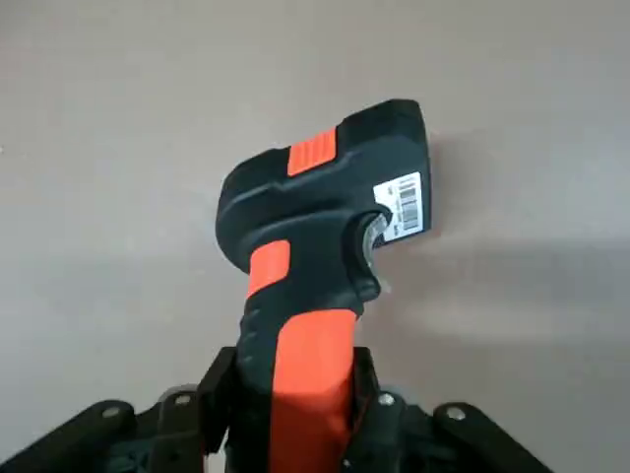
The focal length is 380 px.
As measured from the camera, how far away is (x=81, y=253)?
0.831 feet

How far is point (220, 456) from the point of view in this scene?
0.236 meters

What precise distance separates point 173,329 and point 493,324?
191 mm

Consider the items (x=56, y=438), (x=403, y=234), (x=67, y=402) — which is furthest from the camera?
(x=67, y=402)

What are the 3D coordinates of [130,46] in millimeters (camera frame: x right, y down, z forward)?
(-120, -126, 243)

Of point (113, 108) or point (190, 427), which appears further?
point (113, 108)

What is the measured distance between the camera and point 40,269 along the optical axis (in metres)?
0.259

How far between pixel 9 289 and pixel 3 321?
0.024 metres

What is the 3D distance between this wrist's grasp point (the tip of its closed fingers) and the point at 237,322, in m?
0.088

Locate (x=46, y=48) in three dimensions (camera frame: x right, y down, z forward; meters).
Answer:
(-0.181, -0.130, 0.255)

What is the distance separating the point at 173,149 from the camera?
0.239 meters

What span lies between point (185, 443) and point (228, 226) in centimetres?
8.7

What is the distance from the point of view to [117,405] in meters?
0.104

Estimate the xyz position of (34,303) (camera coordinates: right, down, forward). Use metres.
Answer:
(-0.194, 0.042, 0.261)

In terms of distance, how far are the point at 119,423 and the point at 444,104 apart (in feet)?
0.675

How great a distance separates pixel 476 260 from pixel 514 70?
0.342ft

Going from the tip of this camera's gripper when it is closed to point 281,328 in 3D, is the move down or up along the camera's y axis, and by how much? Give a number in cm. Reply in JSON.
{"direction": "up", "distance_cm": 2.1}

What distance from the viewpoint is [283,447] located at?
0.116 m

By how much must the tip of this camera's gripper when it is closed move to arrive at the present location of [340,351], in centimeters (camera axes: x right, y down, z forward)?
(1.6, -1.4, -2.8)

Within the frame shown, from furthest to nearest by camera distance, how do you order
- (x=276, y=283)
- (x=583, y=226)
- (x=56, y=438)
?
(x=583, y=226) > (x=276, y=283) > (x=56, y=438)

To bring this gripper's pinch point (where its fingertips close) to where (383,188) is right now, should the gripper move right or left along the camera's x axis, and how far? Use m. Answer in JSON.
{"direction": "right", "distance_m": 0.034}

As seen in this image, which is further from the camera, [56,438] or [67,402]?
[67,402]

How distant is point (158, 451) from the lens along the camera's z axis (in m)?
0.079

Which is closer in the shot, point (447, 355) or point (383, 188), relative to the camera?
point (383, 188)

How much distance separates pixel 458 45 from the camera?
0.682ft

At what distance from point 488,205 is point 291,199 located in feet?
0.393

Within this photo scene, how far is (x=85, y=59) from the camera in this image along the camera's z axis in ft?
0.819
